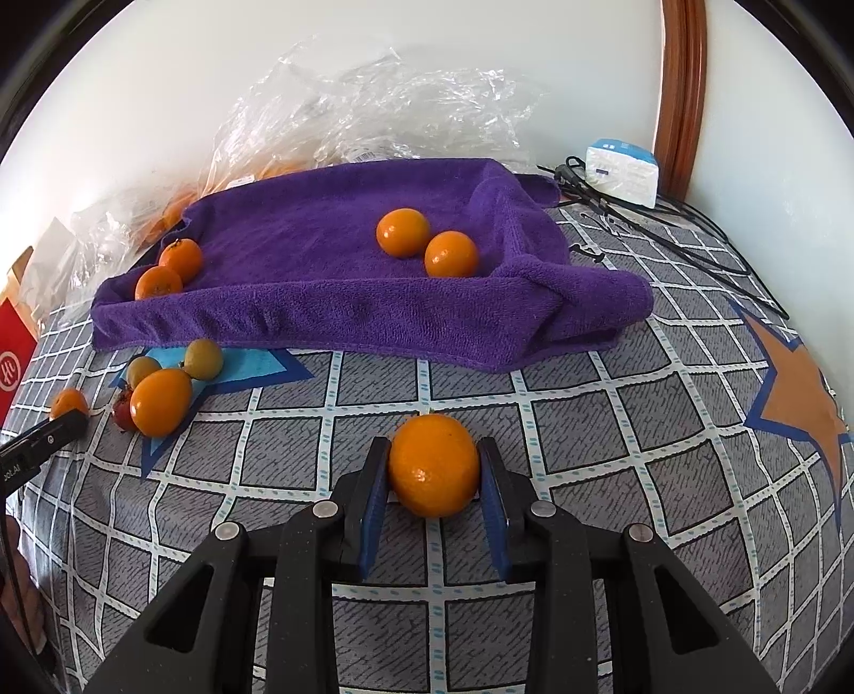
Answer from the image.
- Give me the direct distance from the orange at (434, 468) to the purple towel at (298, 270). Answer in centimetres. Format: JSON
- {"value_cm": 17.3}
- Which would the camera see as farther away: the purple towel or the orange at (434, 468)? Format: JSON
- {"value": "purple towel"}
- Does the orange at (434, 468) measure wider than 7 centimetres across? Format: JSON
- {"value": false}
